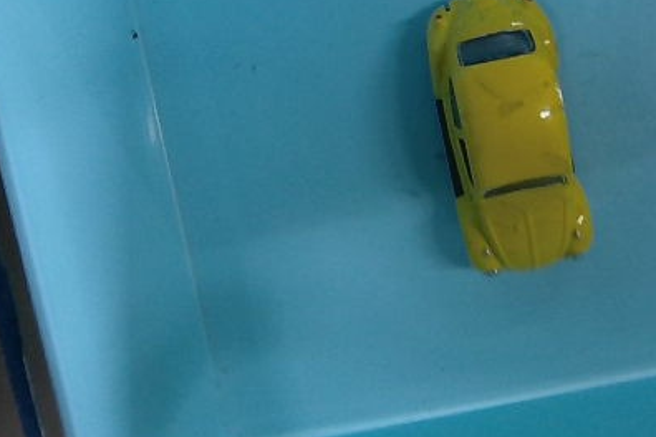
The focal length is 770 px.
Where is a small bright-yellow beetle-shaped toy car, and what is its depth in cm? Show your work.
Location: (524, 212)
Opposite edges: (445, 142), (565, 118)
Size in pixels = √((565 - 445)² + (142 - 118)²) = 122 px
Real size ≈ 4.5 cm
Depth = focal length · real size / size in pixels = 770 · 4.5 / 122 = 28.4 cm
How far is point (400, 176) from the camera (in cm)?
30.2
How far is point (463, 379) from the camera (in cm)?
31.0
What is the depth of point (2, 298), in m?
0.30
